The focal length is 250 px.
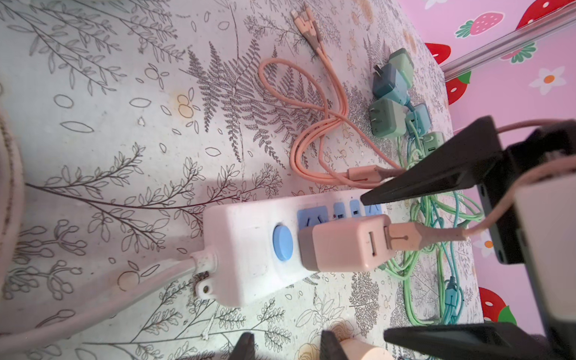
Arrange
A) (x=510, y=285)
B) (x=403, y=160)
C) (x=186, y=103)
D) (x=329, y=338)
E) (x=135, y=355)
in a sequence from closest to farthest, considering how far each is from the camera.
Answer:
(x=329, y=338)
(x=135, y=355)
(x=186, y=103)
(x=403, y=160)
(x=510, y=285)

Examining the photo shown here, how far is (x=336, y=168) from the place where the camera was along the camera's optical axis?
259mm

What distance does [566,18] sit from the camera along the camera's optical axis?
2.024ft

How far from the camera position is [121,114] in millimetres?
131

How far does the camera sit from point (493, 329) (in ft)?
0.46

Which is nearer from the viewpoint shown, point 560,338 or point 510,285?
point 560,338

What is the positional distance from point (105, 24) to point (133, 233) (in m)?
0.10

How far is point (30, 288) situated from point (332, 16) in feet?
1.14

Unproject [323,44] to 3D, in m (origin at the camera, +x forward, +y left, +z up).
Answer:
(0.284, -0.038, 0.136)

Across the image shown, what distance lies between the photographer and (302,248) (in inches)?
6.15

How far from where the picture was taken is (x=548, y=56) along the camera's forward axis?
64.1cm

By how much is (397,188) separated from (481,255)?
2.330ft

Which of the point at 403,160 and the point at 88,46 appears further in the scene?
the point at 403,160

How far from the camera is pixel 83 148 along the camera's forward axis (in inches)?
4.60

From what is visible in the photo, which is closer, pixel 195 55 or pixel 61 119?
pixel 61 119

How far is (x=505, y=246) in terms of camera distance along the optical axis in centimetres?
14.6

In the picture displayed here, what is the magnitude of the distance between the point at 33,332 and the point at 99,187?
5.8 cm

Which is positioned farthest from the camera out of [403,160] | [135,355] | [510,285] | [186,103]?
[510,285]

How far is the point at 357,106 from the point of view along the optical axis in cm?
31.9

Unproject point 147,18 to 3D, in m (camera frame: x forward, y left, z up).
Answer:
(0.153, 0.081, 0.086)

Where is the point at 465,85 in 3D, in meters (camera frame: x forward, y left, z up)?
(0.765, -0.524, 0.258)

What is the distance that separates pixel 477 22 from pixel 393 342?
30.79 inches

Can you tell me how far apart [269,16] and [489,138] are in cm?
19.4
